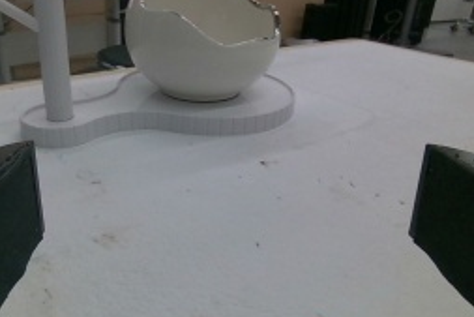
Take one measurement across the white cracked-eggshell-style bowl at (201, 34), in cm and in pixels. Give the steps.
True size ≈ 12.2 cm
Edges: (130, 5), (265, 69)
Size in the image = sqrt((265 - 130)^2 + (69 - 5)^2) = 149 px
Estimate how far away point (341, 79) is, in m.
0.485
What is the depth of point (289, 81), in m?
0.471
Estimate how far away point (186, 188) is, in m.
0.252
